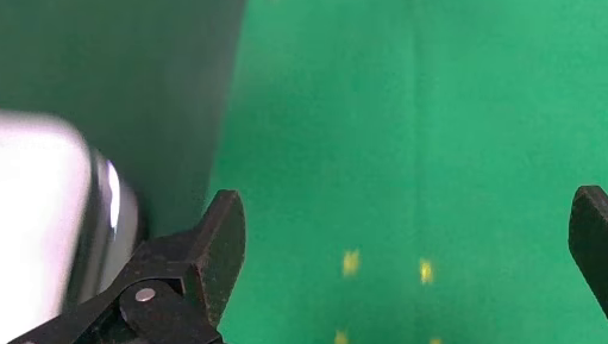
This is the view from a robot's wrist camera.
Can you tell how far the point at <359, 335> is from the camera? ~39.7 cm.
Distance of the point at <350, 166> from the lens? ~44.6 cm.
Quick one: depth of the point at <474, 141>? ~44.3 cm.
